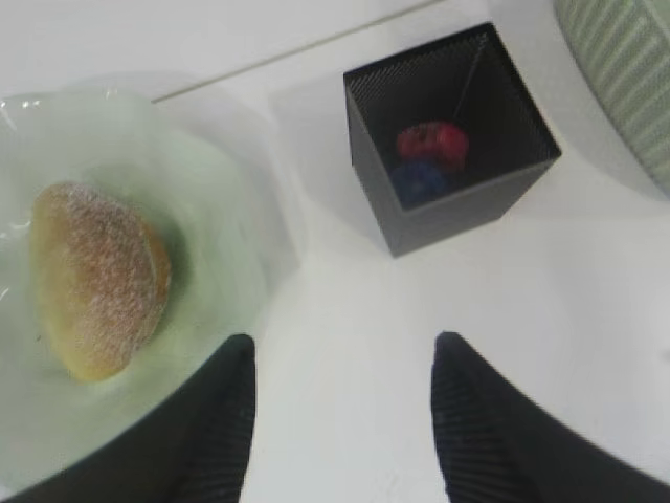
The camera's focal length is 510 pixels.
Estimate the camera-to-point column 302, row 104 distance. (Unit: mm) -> ~346 mm
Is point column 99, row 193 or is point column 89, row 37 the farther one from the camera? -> point column 89, row 37
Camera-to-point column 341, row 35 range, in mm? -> ~361 mm
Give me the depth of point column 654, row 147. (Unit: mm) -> ~293 mm
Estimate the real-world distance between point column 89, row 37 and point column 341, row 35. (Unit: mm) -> ~178 mm
